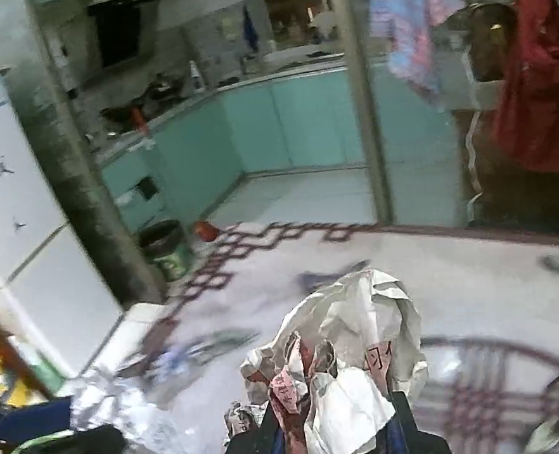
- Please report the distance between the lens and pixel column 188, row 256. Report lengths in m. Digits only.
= 2.14
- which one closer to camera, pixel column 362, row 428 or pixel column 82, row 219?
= pixel column 362, row 428
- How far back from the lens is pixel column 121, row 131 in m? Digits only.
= 2.37
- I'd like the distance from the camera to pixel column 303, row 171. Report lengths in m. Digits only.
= 2.84
